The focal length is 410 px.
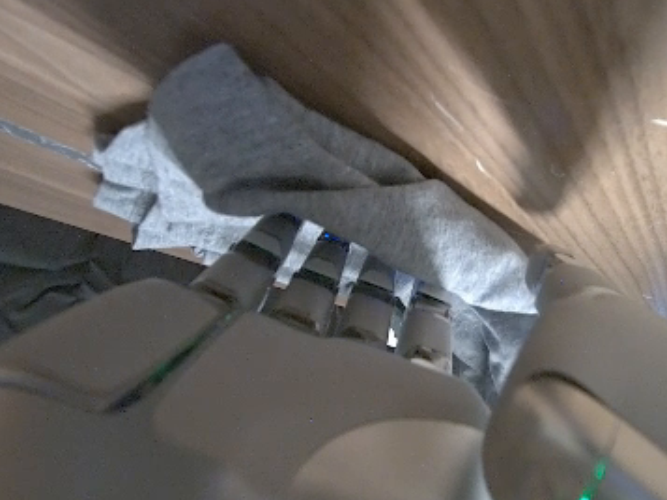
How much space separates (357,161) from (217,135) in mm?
35

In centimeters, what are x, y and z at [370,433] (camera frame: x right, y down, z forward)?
(0.6, 2.5, 6.2)

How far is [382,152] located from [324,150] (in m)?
0.01

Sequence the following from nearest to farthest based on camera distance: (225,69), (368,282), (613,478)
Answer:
(613,478), (225,69), (368,282)

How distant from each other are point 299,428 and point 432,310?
6.7 cm

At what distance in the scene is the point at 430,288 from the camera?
5.09 inches

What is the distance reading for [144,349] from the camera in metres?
0.07

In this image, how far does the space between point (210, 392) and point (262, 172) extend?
0.06 metres

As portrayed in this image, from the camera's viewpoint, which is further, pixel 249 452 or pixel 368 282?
pixel 368 282

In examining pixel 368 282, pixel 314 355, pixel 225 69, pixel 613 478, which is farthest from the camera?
pixel 368 282

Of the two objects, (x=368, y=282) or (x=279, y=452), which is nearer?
(x=279, y=452)

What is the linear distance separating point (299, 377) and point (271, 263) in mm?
46

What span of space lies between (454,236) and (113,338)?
0.09m

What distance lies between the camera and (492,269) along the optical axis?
0.13 m

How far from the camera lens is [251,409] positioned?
0.06m

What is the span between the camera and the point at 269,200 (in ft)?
0.37

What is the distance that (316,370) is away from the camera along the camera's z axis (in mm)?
70

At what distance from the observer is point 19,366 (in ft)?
0.21

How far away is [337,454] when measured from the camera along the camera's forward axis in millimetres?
60

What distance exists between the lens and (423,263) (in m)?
0.12

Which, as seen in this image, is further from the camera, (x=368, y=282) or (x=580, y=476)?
(x=368, y=282)

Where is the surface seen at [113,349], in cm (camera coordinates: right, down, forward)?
(-3.2, 1.4, 6.9)

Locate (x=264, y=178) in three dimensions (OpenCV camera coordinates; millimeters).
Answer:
(-17, -18, 113)
